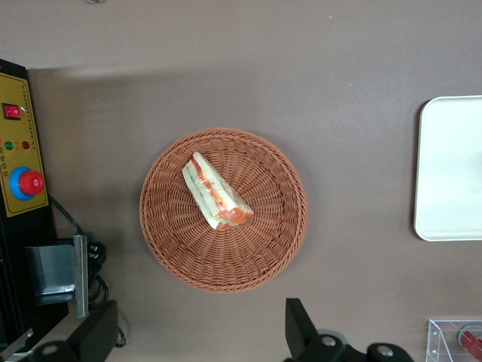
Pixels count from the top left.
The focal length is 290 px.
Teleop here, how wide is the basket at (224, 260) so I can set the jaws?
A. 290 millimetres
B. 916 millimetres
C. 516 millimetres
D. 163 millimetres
A
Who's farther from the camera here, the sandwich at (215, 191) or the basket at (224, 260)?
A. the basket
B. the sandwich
A
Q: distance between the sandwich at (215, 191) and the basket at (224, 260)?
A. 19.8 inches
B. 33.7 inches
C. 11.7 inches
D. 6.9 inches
D
